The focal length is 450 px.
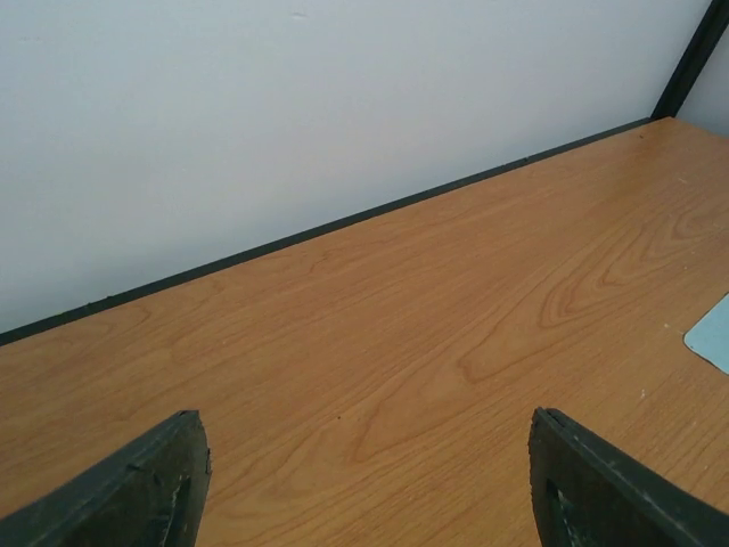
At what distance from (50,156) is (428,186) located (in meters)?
0.395

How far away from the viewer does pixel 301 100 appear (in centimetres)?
38.8

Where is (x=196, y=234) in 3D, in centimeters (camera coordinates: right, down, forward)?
(-15.1, -3.7, 40.9)

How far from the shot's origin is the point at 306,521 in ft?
0.832

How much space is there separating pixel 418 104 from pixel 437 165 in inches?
3.78

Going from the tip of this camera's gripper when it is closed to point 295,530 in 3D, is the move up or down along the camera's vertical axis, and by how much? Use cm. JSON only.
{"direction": "down", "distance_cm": 10.9}

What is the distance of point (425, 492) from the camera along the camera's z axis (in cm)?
27.0

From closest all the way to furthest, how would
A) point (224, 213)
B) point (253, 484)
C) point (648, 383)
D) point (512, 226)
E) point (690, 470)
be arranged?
point (253, 484), point (690, 470), point (648, 383), point (224, 213), point (512, 226)

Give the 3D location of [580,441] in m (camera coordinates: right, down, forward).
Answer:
(0.037, 0.028, 0.075)

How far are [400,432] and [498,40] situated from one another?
0.420m

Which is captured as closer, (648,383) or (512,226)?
(648,383)

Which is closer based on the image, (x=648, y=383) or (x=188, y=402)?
(x=188, y=402)

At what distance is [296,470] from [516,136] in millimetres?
516

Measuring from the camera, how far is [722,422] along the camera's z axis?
12.63 inches

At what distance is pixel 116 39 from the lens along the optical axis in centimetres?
28.3

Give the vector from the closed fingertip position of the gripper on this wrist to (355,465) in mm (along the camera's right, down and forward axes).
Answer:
(-4, 85, 185)

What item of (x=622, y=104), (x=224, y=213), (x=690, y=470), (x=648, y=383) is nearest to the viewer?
(x=690, y=470)

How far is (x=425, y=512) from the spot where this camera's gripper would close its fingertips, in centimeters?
20.1

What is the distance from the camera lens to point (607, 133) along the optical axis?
720 mm

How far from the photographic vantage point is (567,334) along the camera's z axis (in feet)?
1.224

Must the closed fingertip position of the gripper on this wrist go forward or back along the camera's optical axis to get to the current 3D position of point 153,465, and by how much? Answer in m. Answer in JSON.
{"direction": "back", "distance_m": 0.023}

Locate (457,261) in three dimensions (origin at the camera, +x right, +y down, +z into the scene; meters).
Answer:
(0.094, -0.013, 0.434)

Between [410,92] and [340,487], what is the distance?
0.369m

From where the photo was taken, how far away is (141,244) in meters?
0.382

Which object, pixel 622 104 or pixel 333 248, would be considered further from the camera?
pixel 622 104

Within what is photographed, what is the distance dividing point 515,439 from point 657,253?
0.300 meters

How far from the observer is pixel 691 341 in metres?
0.377
